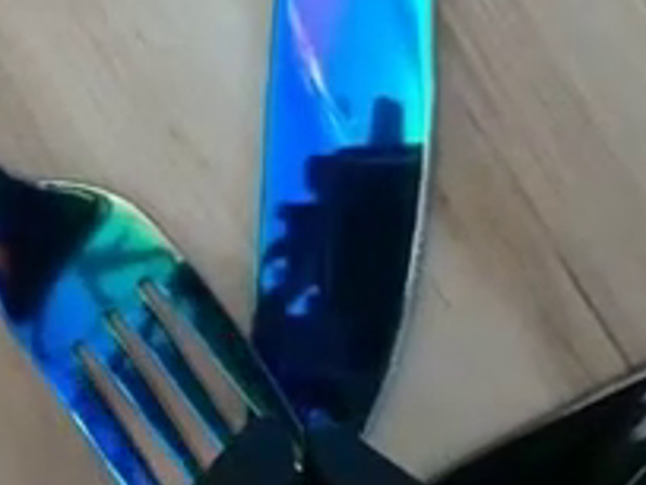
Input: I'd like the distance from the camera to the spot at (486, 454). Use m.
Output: Roughly 0.128 metres
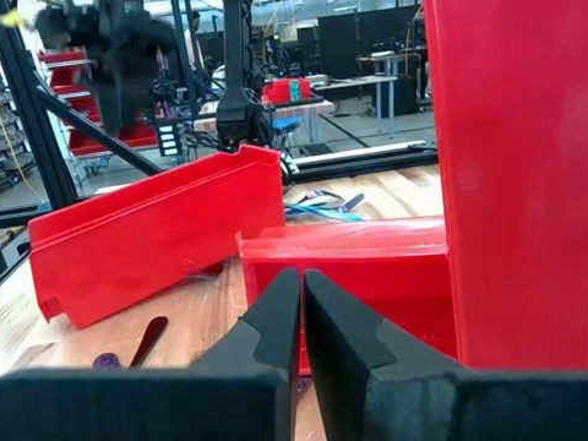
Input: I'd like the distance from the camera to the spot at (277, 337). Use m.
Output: Roughly 0.068 metres
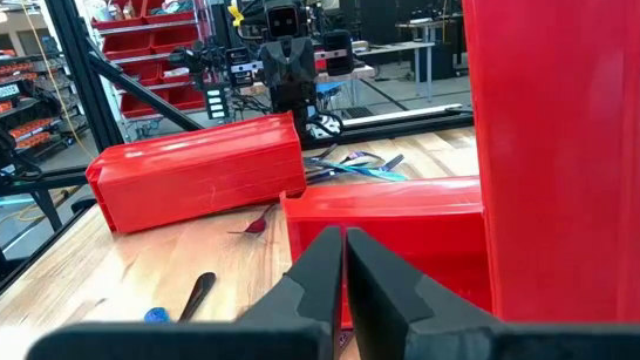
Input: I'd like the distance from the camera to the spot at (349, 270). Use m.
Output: Roughly 0.094 metres
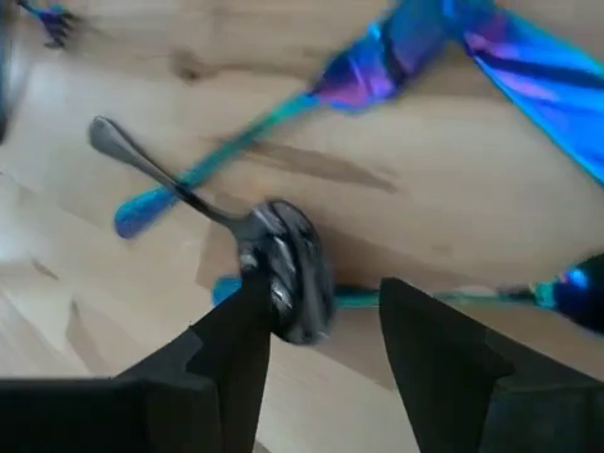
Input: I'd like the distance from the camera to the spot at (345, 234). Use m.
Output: Roughly 0.147 metres
